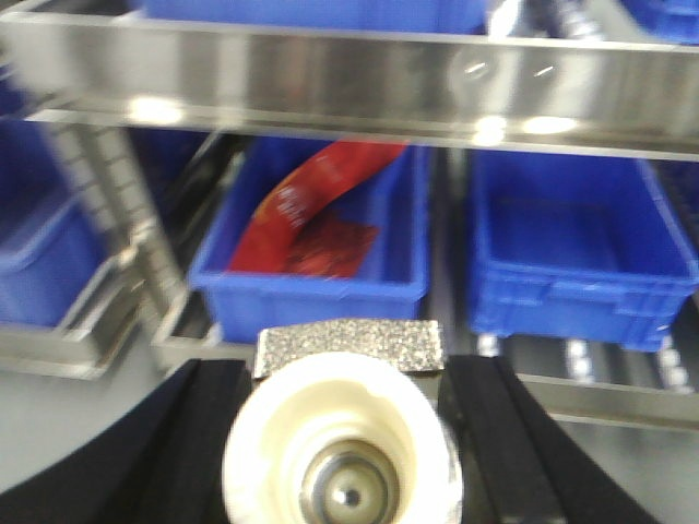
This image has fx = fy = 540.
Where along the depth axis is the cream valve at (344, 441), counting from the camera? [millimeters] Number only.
108
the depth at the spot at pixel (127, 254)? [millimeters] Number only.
859
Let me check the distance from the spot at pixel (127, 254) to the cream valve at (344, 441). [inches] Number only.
32.4
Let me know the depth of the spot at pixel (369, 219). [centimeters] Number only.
109.0
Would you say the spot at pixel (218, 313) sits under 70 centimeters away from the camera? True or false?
false
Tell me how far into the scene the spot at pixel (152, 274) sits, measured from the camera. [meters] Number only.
0.906
